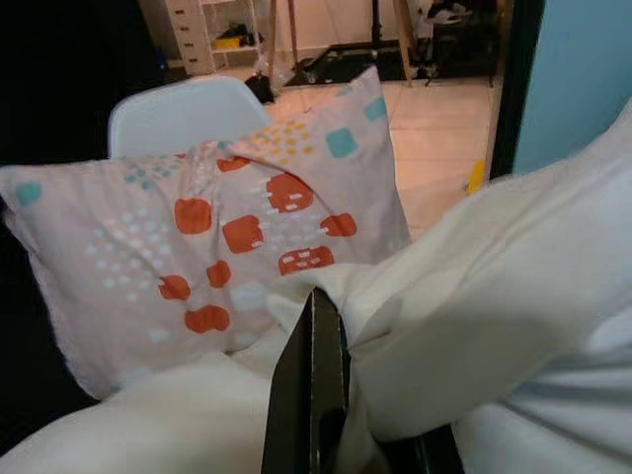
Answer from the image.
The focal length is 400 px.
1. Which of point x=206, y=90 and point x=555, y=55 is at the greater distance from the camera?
Point x=206, y=90
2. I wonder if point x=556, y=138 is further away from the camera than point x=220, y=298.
Yep
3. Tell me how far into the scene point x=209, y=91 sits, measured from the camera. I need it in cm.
73.2 cm
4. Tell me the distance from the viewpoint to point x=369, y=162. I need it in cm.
65.1 cm
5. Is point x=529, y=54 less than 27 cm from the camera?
Nope
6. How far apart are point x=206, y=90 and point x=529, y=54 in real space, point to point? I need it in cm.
54.6 cm
